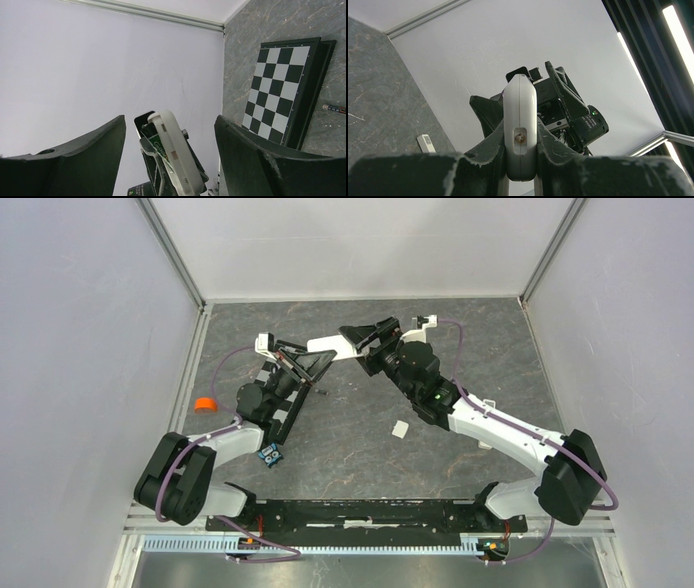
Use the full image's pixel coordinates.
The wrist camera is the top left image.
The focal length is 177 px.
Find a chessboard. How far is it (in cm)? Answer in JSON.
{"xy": [286, 86], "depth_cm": 36.9}
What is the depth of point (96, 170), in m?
0.091
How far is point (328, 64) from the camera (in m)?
0.327
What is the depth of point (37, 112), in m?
0.623
